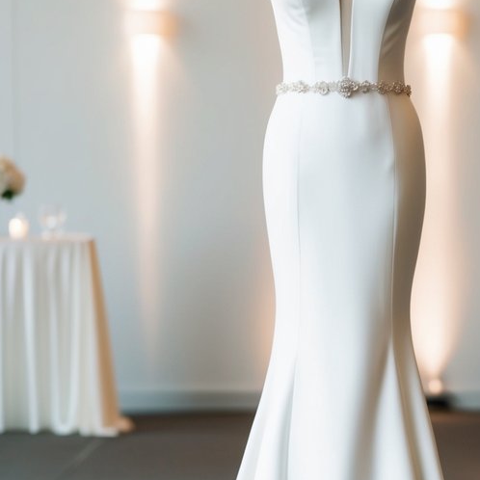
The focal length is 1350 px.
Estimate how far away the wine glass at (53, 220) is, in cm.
731.2
